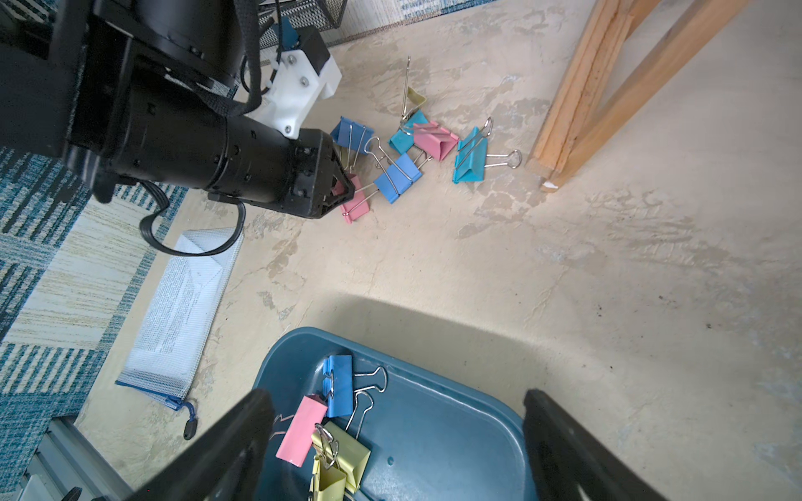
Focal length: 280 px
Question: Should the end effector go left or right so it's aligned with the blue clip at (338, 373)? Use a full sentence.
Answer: With the gripper as reference, the blue clip at (338, 373) sits to the left.

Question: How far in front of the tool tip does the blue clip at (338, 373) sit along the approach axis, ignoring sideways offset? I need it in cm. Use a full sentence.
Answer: Moving straight along its axis, the tool tip reaches the level of the blue clip at (338, 373) after 13.3 cm.

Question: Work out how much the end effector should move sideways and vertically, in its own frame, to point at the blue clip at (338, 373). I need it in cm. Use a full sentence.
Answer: To line the gripper up with the blue clip at (338, 373) in its own frame, it should move 5.8 cm left and 13.7 cm down.

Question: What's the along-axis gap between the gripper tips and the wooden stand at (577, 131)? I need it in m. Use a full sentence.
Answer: To be level with the wooden stand at (577, 131), the gripper must still advance 0.192 m.

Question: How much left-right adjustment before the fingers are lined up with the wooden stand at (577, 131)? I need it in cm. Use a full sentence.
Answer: Centering the tool tip on the wooden stand at (577, 131) calls for a sideways translation of 15.1 cm right.

